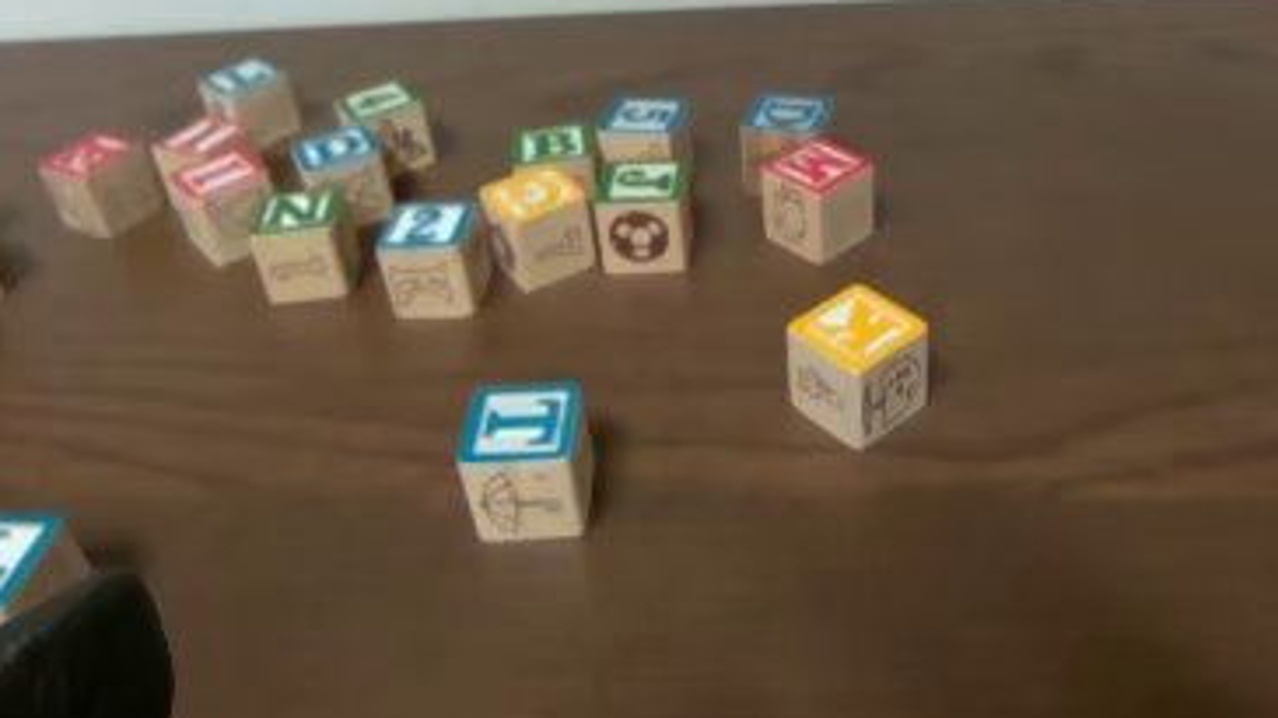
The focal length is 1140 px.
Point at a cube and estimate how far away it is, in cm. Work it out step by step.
Position in the image: (859, 337)
Edges: (797, 404), (921, 326)
Size in the image = √((921 - 797)² + (404 - 326)²) = 146 px
Physical size ≈ 4.4 cm
Distance from the camera = focal length × physical size / size in the image = 1140 × 4.4 / 146 = 34.4 cm
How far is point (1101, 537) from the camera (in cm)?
29.8
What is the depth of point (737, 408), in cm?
35.0
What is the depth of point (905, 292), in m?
0.391
